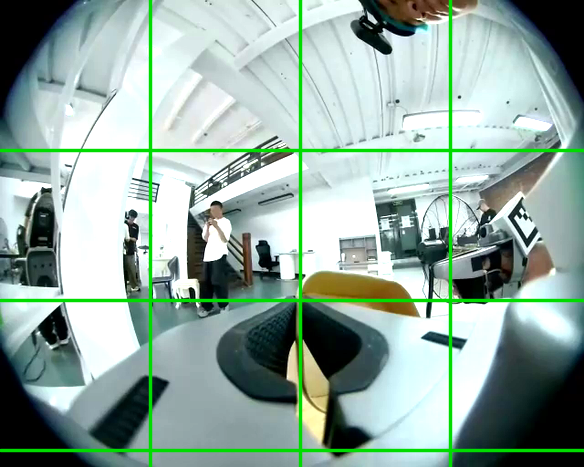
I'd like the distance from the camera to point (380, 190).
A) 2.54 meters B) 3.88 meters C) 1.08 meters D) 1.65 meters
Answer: B)
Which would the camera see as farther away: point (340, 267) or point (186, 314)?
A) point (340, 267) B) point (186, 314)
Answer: A)
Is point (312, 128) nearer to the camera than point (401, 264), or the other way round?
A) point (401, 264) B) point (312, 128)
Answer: B)
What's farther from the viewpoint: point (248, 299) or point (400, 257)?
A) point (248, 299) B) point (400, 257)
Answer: B)
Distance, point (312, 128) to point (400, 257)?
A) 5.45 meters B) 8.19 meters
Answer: A)
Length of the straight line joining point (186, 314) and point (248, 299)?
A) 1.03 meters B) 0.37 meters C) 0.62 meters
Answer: A)
